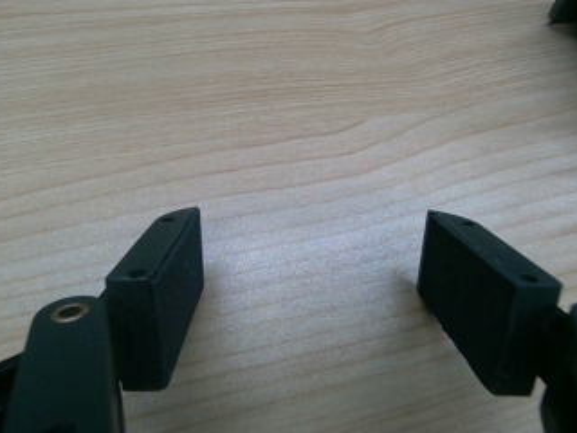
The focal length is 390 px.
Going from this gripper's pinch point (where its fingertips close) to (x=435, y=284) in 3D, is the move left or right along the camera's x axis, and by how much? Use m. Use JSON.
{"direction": "right", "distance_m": 0.028}

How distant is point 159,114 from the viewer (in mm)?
140

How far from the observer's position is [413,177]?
130 mm

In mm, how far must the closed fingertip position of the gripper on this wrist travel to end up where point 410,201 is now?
38

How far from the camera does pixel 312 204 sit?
124 mm

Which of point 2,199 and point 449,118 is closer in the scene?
point 2,199

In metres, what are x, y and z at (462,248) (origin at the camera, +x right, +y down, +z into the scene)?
(0.035, 0.006, 0.080)

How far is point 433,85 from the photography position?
0.497ft

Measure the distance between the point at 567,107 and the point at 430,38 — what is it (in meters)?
0.058

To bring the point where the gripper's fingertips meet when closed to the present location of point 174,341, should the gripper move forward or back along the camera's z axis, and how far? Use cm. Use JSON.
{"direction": "back", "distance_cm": 4.0}

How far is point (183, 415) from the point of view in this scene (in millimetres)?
94

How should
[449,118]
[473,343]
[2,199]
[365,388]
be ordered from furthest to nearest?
[449,118] > [2,199] > [365,388] > [473,343]

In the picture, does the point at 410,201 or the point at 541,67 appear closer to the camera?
the point at 410,201

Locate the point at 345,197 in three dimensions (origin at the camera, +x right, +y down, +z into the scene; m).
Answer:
(0.018, -0.006, 0.126)

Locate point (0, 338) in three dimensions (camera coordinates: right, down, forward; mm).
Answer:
(-77, 32, 101)

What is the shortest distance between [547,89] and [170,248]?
0.503 ft

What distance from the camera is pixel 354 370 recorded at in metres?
0.101

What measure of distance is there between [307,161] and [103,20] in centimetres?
11.3

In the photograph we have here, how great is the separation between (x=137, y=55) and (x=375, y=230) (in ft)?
0.382

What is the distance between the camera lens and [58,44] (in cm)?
15.7

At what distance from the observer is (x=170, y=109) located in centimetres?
14.2

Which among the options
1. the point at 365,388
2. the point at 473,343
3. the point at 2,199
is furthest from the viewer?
the point at 2,199

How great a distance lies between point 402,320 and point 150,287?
71 millimetres

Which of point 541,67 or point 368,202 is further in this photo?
point 541,67

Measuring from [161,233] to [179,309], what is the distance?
16 mm

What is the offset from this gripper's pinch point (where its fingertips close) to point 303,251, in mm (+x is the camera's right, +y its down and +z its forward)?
(-1, 3, 3)

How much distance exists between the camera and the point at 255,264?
114mm
